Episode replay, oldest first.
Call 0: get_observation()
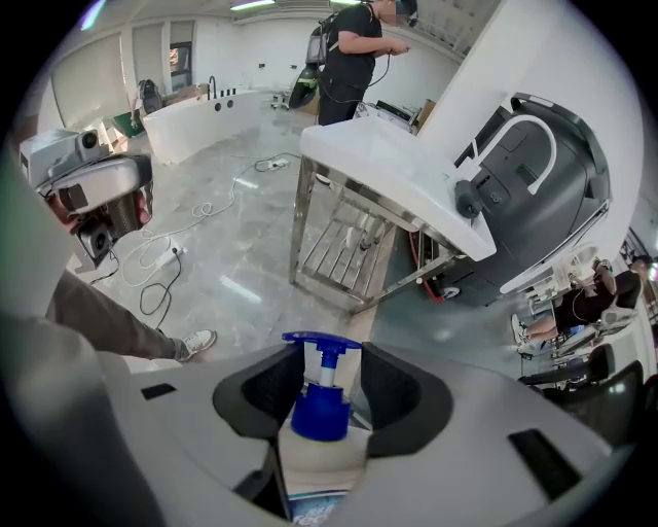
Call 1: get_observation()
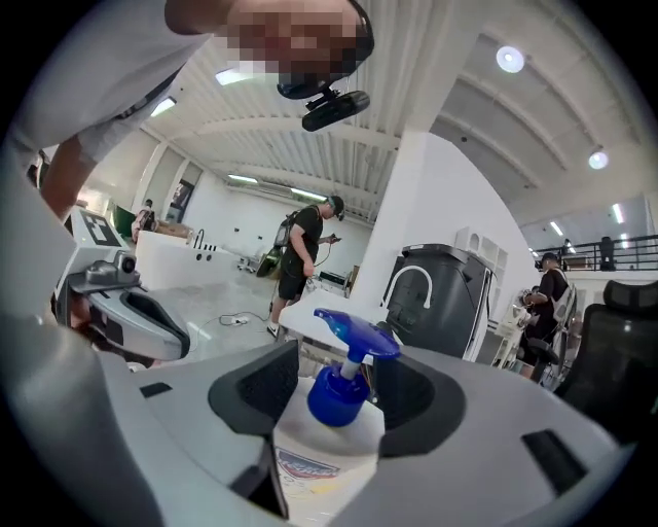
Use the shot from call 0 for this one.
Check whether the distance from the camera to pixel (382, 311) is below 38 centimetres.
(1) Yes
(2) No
(2) No
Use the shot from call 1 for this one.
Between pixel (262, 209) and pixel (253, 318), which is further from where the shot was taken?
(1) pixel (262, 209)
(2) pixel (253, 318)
(1) pixel (262, 209)
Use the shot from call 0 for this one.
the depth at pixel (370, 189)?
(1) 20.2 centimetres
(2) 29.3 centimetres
(2) 29.3 centimetres
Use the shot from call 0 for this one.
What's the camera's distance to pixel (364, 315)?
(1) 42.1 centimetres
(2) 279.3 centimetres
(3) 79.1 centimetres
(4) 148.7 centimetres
(3) 79.1 centimetres
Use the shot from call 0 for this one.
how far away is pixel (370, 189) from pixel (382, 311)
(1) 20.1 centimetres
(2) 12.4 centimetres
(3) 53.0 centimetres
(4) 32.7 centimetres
(3) 53.0 centimetres
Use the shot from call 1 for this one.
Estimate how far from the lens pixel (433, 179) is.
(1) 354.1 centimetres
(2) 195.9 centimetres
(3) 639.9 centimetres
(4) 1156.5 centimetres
(2) 195.9 centimetres
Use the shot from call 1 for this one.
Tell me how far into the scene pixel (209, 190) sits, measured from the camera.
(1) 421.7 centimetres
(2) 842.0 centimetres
(1) 421.7 centimetres
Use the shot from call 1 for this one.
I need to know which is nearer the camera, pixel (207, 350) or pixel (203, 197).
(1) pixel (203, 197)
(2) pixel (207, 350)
(2) pixel (207, 350)
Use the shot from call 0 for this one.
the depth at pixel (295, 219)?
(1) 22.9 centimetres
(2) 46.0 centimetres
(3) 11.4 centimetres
(2) 46.0 centimetres
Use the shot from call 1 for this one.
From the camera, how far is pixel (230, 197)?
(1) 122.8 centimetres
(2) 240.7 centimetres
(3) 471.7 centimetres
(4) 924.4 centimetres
(3) 471.7 centimetres
